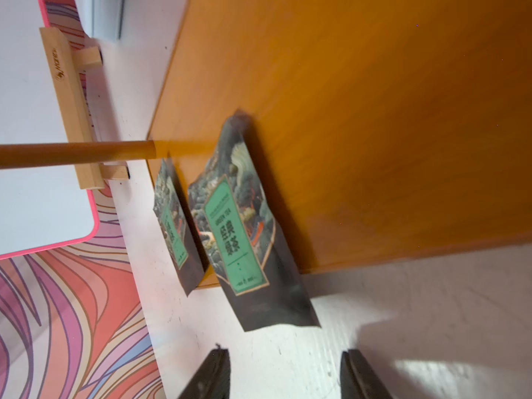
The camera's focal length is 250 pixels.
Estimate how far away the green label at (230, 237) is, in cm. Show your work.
Actual size: about 5.0 cm
Edges: (213, 192), (251, 289)
Apparent size = sqrt((251 - 213)^2 + (289 - 192)^2) = 104 px
Depth = focal length * actual size / apparent size = 250 * 5.0 / 104 = 12.0 cm
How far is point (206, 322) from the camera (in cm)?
23.3
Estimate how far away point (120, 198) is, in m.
0.49
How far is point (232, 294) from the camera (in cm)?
14.1
